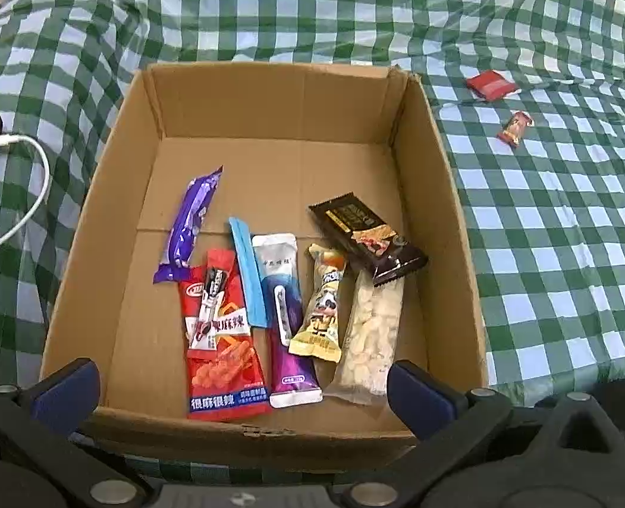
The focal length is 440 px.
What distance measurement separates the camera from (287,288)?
376mm

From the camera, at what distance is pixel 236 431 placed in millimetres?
227

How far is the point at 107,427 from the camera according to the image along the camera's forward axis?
0.246 m

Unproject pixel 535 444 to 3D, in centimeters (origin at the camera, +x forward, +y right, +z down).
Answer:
(7.2, 4.4, 3.6)

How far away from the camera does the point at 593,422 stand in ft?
0.261

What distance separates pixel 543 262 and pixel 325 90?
301 millimetres

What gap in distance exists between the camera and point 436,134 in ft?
1.198

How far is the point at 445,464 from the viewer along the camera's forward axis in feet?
0.227

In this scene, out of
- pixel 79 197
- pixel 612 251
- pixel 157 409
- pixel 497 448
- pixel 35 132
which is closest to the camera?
pixel 497 448

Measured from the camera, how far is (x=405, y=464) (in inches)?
2.72

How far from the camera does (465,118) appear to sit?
22.22 inches

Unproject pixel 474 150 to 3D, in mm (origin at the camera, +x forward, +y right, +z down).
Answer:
(536, 213, -131)

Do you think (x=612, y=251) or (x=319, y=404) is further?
(x=612, y=251)

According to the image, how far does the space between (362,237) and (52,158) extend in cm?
30.0

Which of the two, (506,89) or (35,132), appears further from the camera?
(506,89)

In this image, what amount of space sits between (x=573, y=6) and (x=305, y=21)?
509 mm

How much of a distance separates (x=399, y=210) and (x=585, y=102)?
0.469m

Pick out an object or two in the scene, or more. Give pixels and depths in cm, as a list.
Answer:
- light blue stick [247, 281]: 37.0 cm
- white-and-purple packet [286, 317]: 35.8 cm
- purple bar [191, 225]: 38.6 cm
- yellow bar [322, 305]: 34.5 cm
- cardboard box [455, 228]: 31.7 cm
- red pouch [223, 353]: 34.2 cm
